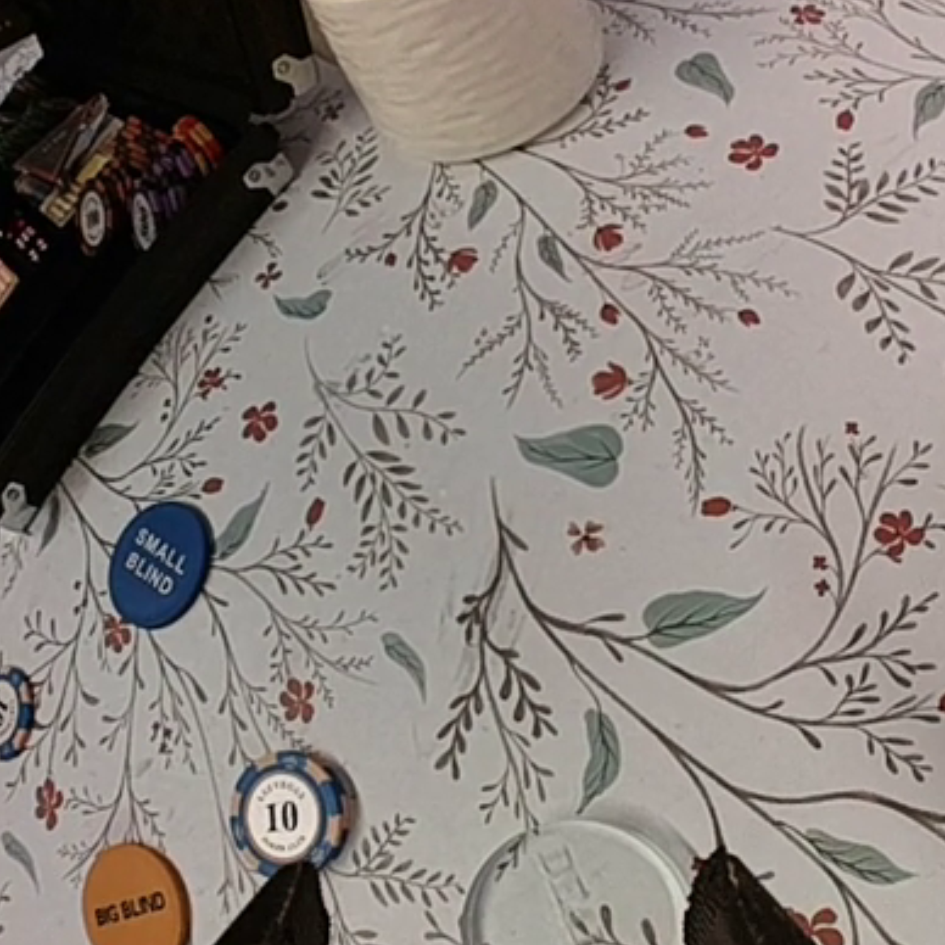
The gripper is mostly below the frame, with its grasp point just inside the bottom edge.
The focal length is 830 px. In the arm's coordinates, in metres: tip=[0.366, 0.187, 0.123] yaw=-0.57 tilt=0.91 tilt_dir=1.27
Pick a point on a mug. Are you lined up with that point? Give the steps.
Mug: pixel (446, 3)
Spot straight below the gripper: (657, 855)
Error right in the picture ≈ -0.028 m
Error up in the picture ≈ 0.248 m
Picture right, in the arm's axes = (cos(yaw), sin(yaw)) = (cos(-0.57), sin(-0.57)) = (0.842, -0.540)
Picture up, in the arm's axes = (-sin(yaw), cos(yaw)) = (0.540, 0.842)
Move = error right * picture right + error up * picture up = -0.028 * (0.842, -0.540) + 0.248 * (0.540, 0.842) = (0.110, 0.224) m
Target = tip + move = (0.366, 0.187) + (0.110, 0.224) = (0.476, 0.411) m
Length of the move = sqrt(0.110^2 + 0.224^2) = 0.250 m
Lined up (within 0.02 m)? 0.250 >= 0.02, so no
